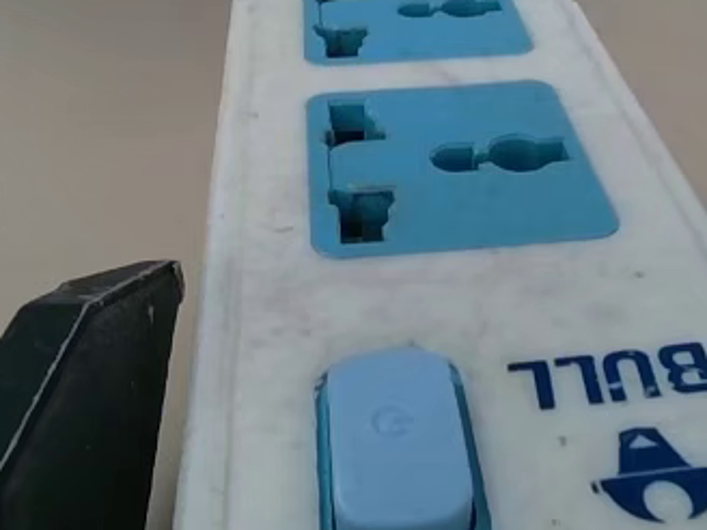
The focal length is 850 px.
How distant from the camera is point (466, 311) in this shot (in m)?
0.084

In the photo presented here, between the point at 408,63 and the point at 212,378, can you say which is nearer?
the point at 212,378

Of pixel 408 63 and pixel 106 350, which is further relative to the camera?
pixel 408 63

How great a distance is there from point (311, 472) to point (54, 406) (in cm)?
2.1

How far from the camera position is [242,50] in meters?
0.122

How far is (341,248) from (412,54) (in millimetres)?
41

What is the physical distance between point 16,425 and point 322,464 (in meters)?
0.024

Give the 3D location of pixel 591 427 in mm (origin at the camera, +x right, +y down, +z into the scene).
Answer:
(20, 14, 74)

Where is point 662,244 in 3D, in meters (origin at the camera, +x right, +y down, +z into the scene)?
(0.033, -0.002, 0.089)

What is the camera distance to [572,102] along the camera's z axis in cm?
10.9

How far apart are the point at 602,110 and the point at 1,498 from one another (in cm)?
8.2

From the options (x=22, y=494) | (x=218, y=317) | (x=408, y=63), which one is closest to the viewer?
(x=22, y=494)

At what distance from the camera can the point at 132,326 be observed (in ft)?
0.296

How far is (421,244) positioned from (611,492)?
0.107ft

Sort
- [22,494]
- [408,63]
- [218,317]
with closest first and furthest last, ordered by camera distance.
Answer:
[22,494], [218,317], [408,63]

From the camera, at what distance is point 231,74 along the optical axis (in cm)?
11.8

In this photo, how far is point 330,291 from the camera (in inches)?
3.39

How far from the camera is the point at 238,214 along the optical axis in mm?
96

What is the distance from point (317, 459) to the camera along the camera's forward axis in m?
0.072

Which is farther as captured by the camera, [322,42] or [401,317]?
[322,42]

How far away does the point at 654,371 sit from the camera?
0.077 m

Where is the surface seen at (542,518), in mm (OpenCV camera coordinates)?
(15, 20, 69)
